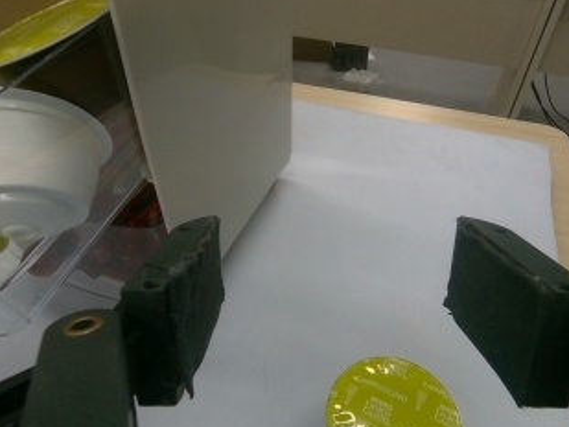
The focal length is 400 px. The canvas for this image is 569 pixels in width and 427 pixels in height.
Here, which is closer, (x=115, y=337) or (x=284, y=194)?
(x=115, y=337)

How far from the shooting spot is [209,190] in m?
0.20

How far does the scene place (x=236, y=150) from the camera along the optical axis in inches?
8.74

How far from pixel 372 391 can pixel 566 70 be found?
1.64m

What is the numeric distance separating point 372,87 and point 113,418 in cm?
212.8

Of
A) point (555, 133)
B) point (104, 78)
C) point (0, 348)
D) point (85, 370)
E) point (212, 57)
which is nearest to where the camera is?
point (85, 370)

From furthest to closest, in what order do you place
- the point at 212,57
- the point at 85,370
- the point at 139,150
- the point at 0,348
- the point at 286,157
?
the point at 286,157 > the point at 0,348 > the point at 212,57 > the point at 139,150 > the point at 85,370

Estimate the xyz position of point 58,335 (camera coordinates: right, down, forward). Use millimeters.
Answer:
(-35, 19, 63)

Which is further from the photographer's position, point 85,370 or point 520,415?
point 520,415

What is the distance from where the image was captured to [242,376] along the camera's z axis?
207 millimetres

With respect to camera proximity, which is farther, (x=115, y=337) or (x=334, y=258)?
(x=334, y=258)

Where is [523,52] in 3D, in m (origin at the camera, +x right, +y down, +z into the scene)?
(0.850, -0.573, 1.382)

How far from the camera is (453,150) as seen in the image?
36.8 cm

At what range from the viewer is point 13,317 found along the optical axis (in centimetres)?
12.2

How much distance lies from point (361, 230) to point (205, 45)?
170 millimetres

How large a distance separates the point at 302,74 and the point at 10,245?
83.33 inches

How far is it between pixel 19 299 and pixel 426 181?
0.29 m

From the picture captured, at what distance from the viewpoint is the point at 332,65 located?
7.034ft

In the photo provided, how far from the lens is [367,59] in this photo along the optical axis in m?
2.13

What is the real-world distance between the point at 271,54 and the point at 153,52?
0.356 ft

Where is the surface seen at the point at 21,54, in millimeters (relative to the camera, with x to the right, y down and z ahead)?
(-73, -45, 114)

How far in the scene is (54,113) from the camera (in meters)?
0.12

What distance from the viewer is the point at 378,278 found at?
25.4cm
